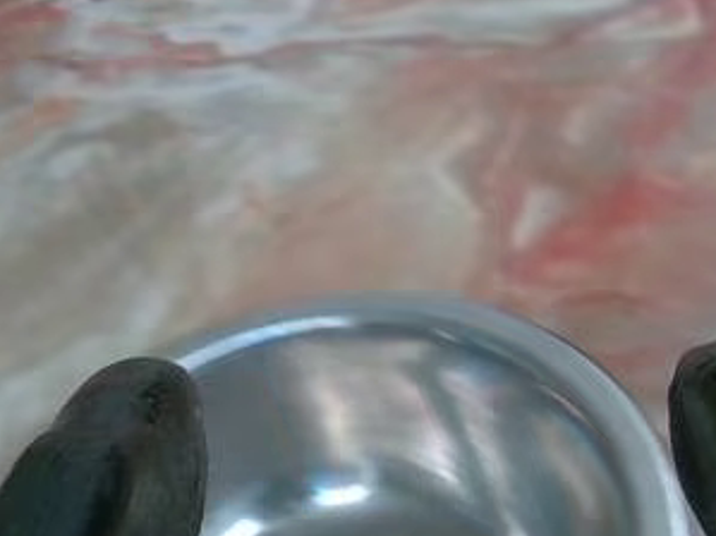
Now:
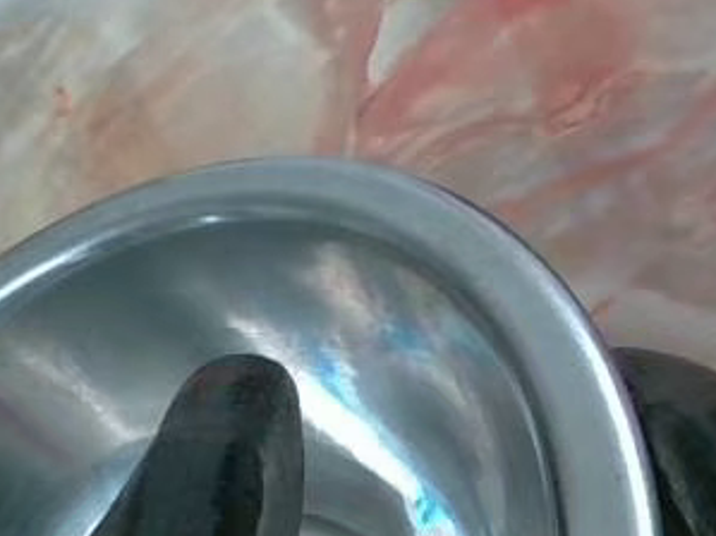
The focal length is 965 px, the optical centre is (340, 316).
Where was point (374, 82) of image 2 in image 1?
[517, 245]
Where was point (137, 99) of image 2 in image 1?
[318, 209]
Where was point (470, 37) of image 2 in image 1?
[595, 231]
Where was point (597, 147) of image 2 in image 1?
[682, 331]
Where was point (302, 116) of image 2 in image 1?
[456, 255]
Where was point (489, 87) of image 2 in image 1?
[606, 270]
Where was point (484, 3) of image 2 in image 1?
[609, 209]
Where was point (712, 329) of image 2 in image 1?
out of view
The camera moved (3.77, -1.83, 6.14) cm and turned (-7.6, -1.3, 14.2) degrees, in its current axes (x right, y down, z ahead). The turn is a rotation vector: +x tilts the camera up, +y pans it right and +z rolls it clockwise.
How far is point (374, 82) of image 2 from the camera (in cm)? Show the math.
In image 1: (517, 245)
Lens distortion: small
Without the rotation = (517, 245) rotated by (7.6, 1.3, -14.2) degrees = (504, 69)
Shift in x = 504 - 374 = 130 px
Pixels from centre = 504 - 340 = 164 px
Depth = (focal length * move right - pixels from centre * move ahead) / shift = (965 * 3.77 - 164 * 6.14) / 130 = (3638.05 - 1006.96) / 130 = 2631.09 / 130 = 20.2 cm
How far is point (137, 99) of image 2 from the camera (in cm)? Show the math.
In image 1: (318, 209)
Lens distortion: small
Without the rotation = (318, 209) rotated by (7.6, 1.3, -14.2) degrees = (297, 84)
Shift in x = 297 - 137 = 160 px
Pixels from centre = 297 - 340 = -43 px
Depth = (focal length * move right - pixels from centre * move ahead) / shift = (965 * 3.77 - (-43) * 6.14) / 160 = (3638.05 - (-264.02)) / 160 = 3902.07 / 160 = 24.4 cm
